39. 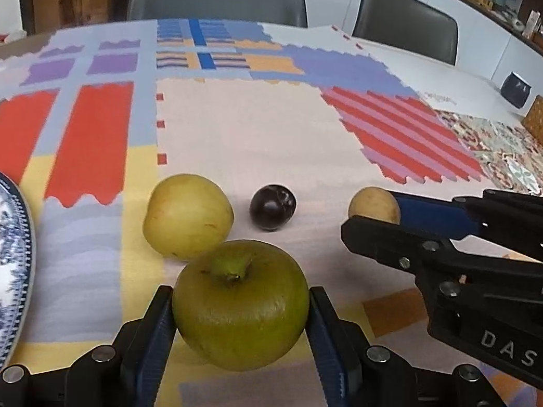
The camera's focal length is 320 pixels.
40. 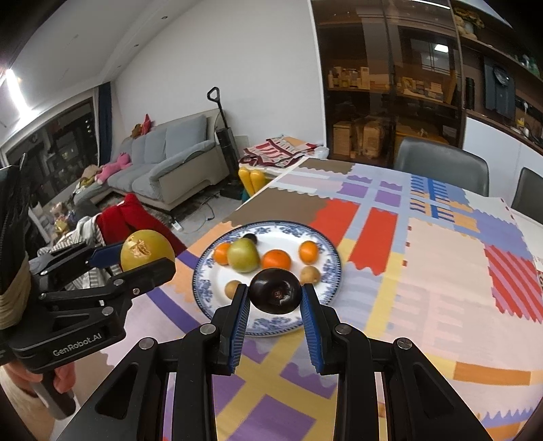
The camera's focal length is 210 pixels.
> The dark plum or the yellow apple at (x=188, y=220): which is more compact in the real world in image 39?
The dark plum.
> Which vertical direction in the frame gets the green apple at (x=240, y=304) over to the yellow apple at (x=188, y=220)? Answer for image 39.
Up.
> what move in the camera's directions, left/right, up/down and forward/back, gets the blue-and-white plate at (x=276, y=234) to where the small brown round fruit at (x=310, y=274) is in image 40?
1.7 in right, 2.0 in down and 4.0 in back.
